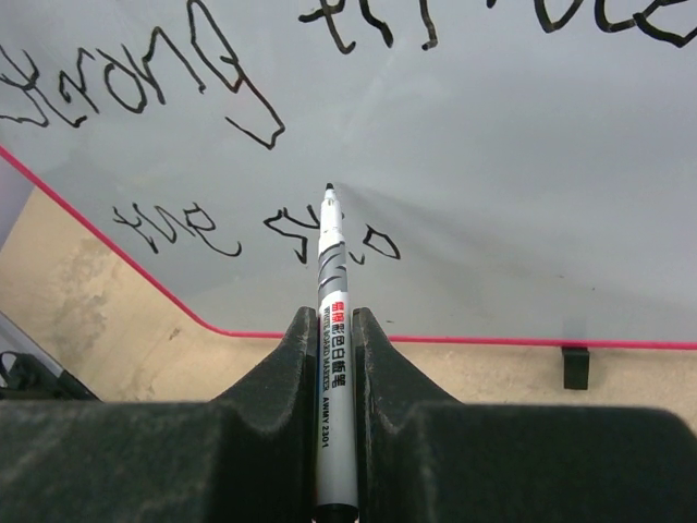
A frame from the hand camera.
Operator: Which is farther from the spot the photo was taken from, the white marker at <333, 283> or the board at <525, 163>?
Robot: board
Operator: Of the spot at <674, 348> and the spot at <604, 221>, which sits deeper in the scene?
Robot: spot at <674, 348>
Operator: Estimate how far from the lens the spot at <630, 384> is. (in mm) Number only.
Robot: 275
